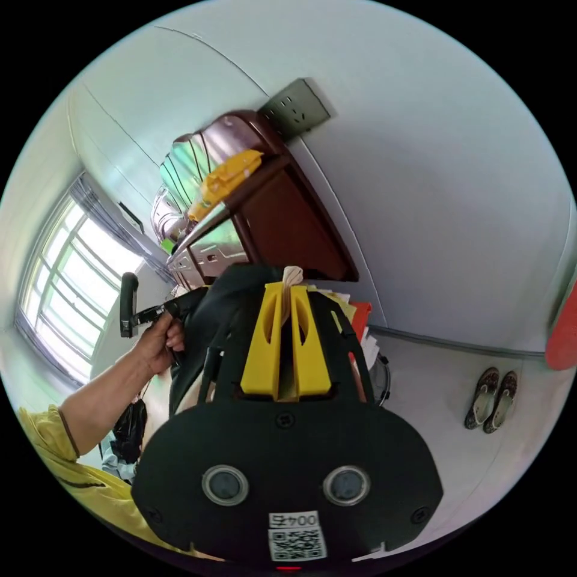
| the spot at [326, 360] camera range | 69 millimeters |
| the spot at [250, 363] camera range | 67 millimeters |
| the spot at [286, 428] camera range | 42 millimeters |
